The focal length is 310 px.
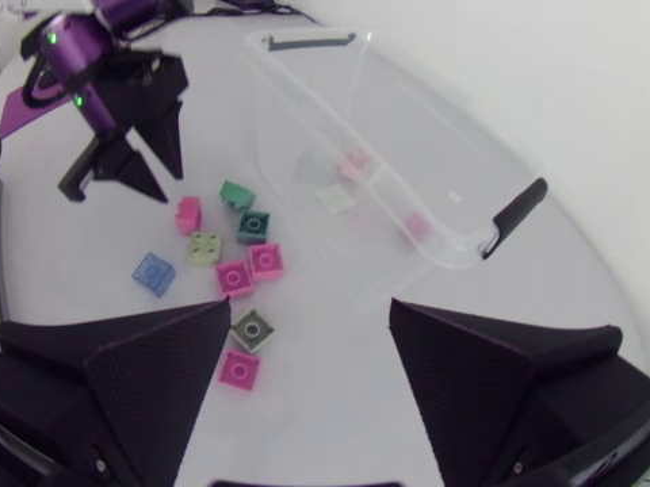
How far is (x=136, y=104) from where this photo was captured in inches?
6.57

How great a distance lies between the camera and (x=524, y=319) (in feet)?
1.15

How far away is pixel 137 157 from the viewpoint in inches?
8.43

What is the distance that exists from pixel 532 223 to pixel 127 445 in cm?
59.2

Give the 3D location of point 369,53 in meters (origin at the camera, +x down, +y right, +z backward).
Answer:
(-0.238, 0.058, -0.332)

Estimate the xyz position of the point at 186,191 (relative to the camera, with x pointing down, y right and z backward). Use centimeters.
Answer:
(-6.3, -17.0, -34.7)

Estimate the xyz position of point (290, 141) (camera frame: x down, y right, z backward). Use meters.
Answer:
(-0.093, -0.031, -0.270)

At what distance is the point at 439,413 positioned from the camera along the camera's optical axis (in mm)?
75

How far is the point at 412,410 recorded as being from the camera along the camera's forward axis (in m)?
0.27

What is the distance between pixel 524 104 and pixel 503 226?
519mm

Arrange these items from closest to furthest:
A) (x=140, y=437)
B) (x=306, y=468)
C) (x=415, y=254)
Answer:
(x=140, y=437) < (x=415, y=254) < (x=306, y=468)

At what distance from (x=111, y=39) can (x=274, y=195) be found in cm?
26.0

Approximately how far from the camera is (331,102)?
1.257ft

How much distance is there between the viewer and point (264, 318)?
268mm

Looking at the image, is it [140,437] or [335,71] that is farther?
[335,71]

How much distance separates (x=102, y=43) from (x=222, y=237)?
23.3cm

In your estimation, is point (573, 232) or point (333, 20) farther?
point (333, 20)

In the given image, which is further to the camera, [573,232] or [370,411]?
[573,232]

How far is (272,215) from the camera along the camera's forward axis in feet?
1.16

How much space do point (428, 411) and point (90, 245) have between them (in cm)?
36.4

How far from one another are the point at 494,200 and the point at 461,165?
2.13 inches

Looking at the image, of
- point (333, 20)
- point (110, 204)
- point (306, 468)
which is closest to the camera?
point (306, 468)

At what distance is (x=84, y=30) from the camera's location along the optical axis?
12.2 centimetres
